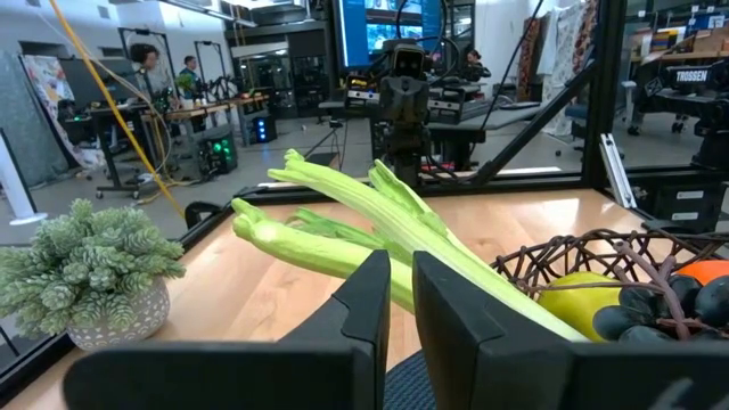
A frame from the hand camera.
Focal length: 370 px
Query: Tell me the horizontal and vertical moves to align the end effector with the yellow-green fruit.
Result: Right by 11.5 centimetres / down by 6.9 centimetres
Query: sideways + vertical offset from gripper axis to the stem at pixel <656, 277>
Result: Right by 12.2 centimetres / down by 3.1 centimetres
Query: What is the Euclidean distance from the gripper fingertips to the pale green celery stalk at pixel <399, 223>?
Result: 8.2 centimetres
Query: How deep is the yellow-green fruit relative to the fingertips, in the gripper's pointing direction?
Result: 8.7 centimetres
